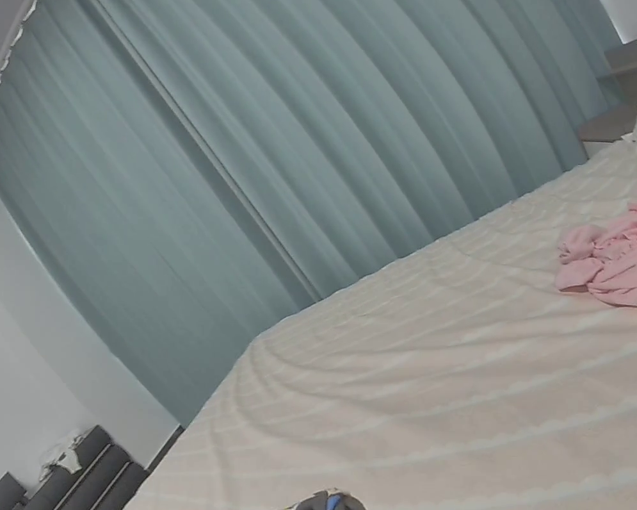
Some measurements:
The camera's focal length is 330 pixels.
> I want the one farther from the camera, point (241, 295) or point (535, 179).
point (241, 295)
> Okay, point (381, 457) versus point (80, 77): which one's closer to the camera?
point (381, 457)
> Compare point (441, 420) with point (449, 142): which one is closer to the camera?
point (441, 420)
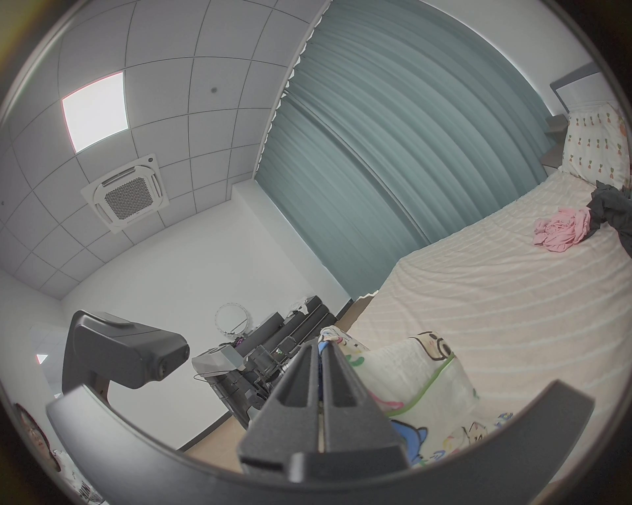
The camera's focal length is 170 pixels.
> I want the one farther from the camera, point (319, 301) or point (358, 252).
point (319, 301)
> Okay, point (215, 200) versus point (326, 212): which one's closer to the camera?
point (326, 212)
> Compare point (315, 242) with point (271, 321): which one is closer to the camera?
point (271, 321)
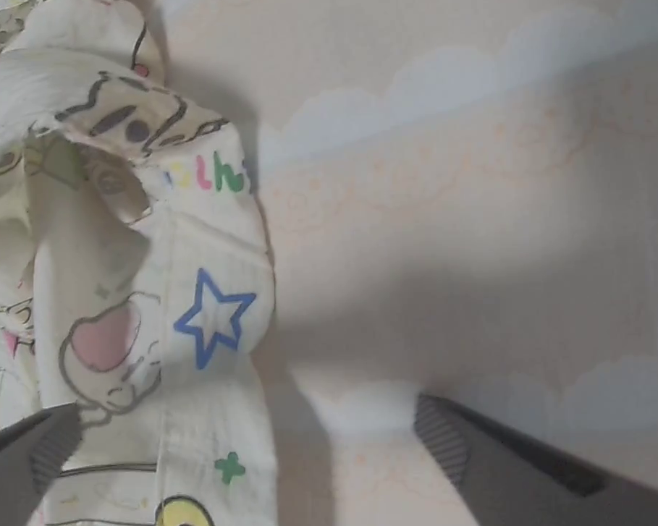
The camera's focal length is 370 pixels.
> I want the one farther from the camera, point (260, 271) or point (517, 299).
point (260, 271)
> Okay, point (297, 256) versus point (451, 429): which one's closer to the camera?
point (451, 429)
